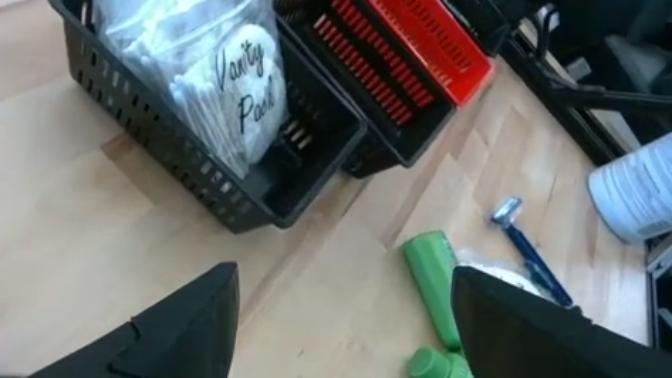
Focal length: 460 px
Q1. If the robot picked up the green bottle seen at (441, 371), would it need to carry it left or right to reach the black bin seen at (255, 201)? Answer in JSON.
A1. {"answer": "left"}

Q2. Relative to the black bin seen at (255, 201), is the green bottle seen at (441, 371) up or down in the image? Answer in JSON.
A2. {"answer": "down"}

